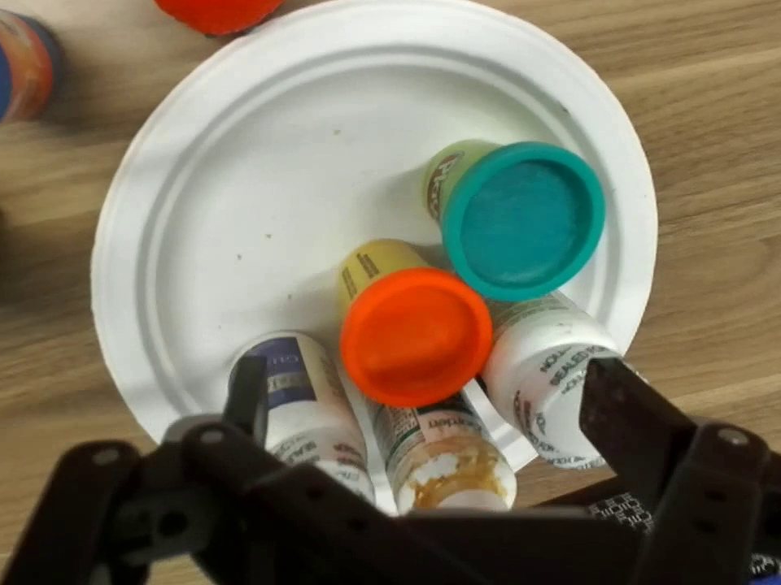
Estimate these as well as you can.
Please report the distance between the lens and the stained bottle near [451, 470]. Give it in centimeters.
20

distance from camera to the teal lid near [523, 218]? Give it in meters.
0.19

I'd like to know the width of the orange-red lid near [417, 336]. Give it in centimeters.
5

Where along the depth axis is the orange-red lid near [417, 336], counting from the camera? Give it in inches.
8

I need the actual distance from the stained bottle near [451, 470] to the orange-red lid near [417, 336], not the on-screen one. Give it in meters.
0.05

